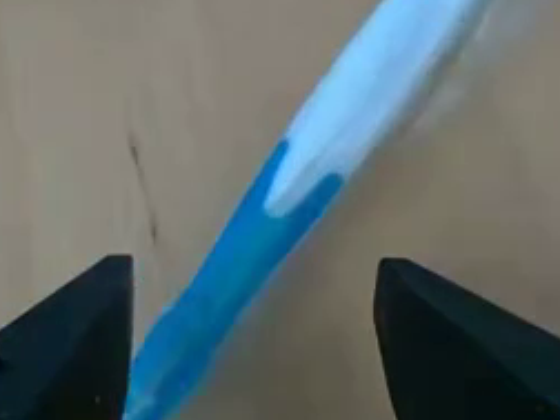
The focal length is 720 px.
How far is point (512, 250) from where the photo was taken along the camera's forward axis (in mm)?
118

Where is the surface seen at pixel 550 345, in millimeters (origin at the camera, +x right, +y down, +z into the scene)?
(28, 14, 81)

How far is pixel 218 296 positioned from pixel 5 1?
0.09m

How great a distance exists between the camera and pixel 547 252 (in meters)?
0.12

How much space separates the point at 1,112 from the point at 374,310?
3.54 inches

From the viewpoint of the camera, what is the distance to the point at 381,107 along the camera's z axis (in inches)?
4.65

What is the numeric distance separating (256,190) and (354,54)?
28mm

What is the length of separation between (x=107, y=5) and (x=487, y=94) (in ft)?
0.25

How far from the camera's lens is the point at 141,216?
137 mm

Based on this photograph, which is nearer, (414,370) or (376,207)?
(414,370)

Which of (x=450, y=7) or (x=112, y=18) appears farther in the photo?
(x=112, y=18)

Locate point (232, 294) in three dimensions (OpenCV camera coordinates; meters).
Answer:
(-0.008, 0.014, 0.119)

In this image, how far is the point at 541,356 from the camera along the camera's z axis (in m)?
0.08

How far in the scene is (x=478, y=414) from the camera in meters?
0.08

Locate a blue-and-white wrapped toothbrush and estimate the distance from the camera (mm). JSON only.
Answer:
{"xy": [361, 138], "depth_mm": 118}

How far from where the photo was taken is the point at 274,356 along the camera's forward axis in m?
0.13

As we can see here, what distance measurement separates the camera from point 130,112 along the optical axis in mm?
141
